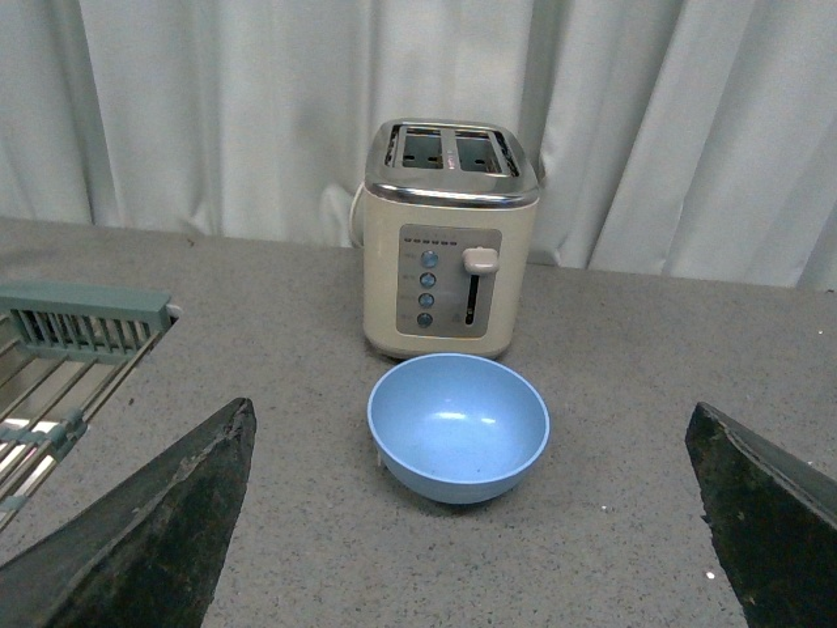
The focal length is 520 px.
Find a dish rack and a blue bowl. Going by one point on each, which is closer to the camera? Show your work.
Dish rack: at (73, 339), depth: about 61.0 cm
Blue bowl: at (458, 421), depth: about 44.8 cm
Comparison: 44.8 < 61.0
Answer: blue bowl
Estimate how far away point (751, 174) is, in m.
0.62
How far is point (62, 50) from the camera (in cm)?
64.3
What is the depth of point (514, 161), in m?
0.49
